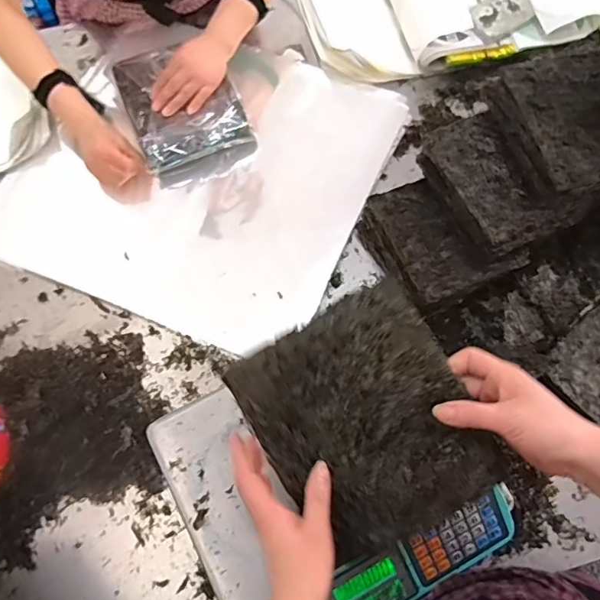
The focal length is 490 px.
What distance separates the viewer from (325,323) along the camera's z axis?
1.324 ft

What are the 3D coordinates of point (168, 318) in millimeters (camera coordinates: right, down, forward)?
(-205, 33, 796)

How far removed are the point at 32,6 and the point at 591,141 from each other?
1131 mm

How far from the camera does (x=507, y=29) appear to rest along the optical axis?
923 mm

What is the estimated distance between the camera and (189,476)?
20.88 inches

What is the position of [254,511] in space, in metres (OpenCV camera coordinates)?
(-0.038, 0.181, 0.405)

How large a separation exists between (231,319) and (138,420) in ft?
0.665

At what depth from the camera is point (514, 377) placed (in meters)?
0.375

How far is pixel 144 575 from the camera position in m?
0.643

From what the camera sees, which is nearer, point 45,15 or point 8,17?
point 8,17

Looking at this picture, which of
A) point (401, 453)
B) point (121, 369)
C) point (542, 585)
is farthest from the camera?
point (121, 369)

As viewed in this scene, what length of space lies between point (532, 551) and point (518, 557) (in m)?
0.022

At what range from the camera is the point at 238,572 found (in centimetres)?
48.8

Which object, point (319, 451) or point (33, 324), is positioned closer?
point (319, 451)

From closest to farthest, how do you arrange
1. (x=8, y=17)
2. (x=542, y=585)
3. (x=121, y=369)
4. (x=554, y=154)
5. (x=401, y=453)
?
(x=401, y=453)
(x=542, y=585)
(x=554, y=154)
(x=121, y=369)
(x=8, y=17)

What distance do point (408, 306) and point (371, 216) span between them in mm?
420

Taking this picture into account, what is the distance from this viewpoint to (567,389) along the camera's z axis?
66.4cm

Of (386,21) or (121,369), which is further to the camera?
(386,21)

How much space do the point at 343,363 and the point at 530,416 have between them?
15.2cm

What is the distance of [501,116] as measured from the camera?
27.51 inches

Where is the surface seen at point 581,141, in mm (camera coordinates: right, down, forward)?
(377, -209, 636)

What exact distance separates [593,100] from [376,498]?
62.3 centimetres

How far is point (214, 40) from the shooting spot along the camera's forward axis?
0.866 meters
